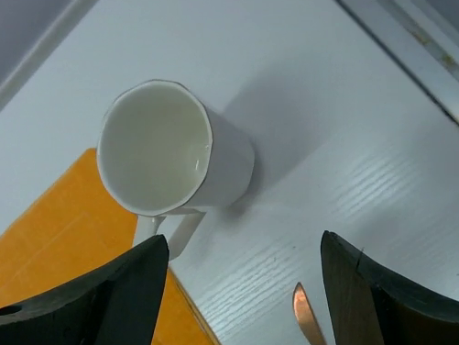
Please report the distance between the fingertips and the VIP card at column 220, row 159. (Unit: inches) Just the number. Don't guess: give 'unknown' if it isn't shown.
unknown
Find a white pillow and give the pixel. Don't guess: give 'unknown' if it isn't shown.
unknown
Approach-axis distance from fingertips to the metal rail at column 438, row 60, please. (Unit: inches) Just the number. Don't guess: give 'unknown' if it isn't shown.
7.3
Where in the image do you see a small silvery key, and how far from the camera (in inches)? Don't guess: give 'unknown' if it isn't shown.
unknown
